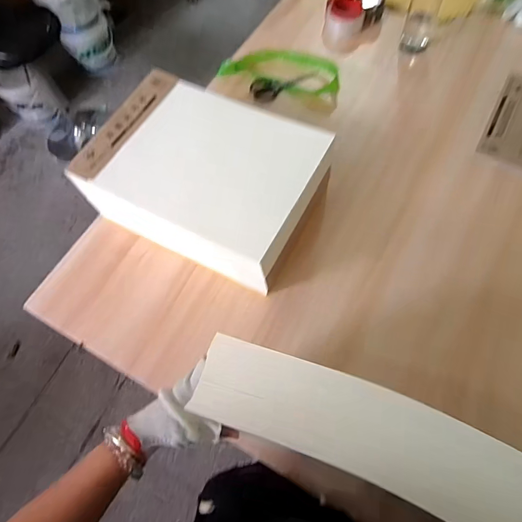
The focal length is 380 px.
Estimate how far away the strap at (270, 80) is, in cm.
88.0
